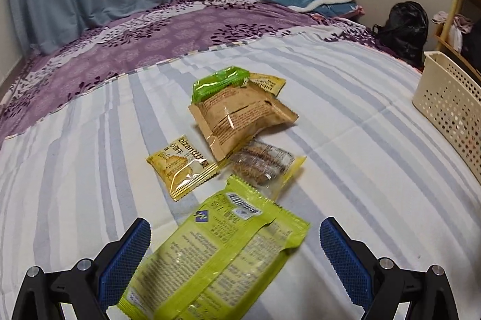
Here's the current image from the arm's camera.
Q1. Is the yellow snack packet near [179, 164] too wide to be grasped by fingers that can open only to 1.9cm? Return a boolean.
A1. true

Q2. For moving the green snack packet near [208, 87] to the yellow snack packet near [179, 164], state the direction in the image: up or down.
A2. down

